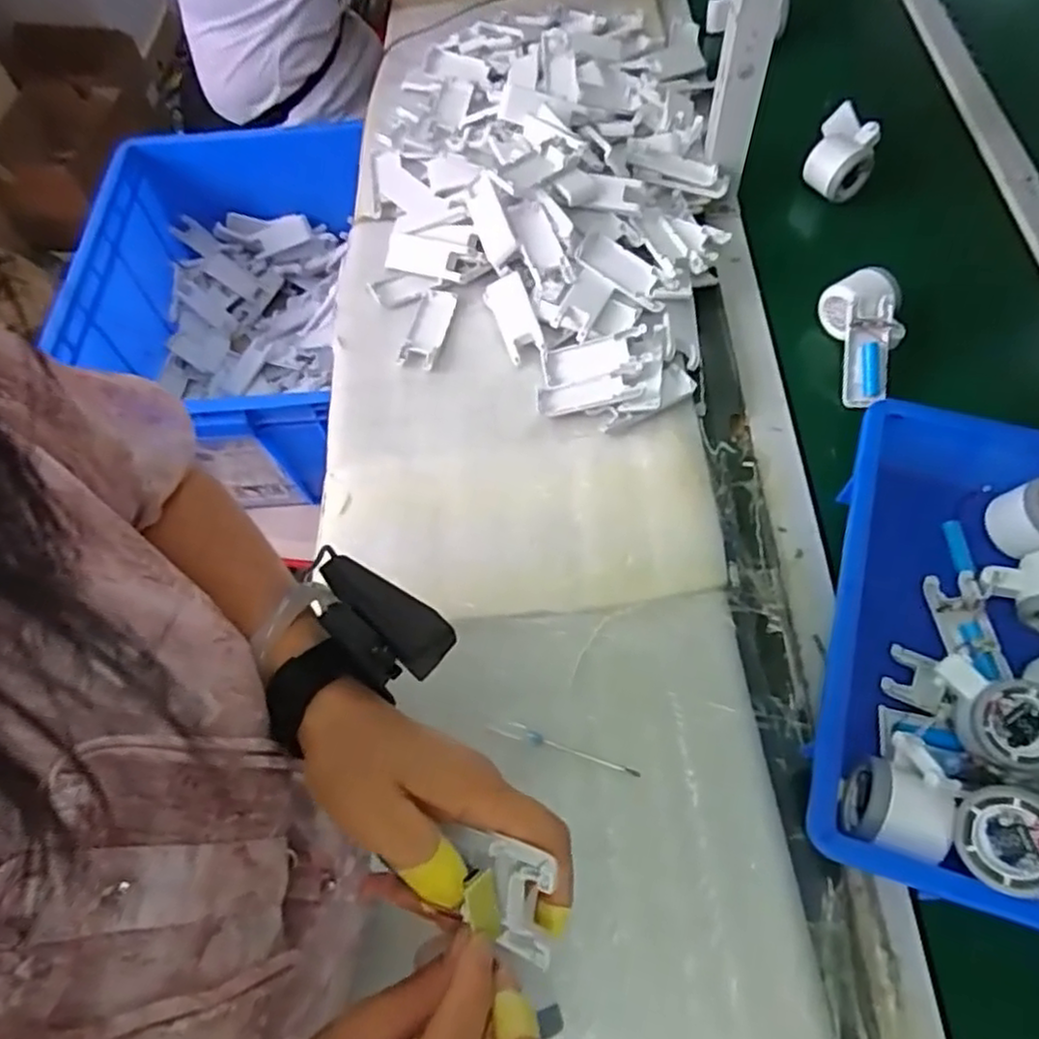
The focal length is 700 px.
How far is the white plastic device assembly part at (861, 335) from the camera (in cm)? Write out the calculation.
Edge pixels: (849, 274), (883, 399)
Physical size ≈ 12.7 cm
Size in pixels = √((883 − 849)² + (399 − 274)²) = 130 px
Distance = focal length × physical size ÷ size in pixels = 700 × 12.7 ÷ 130 = 68.4 cm
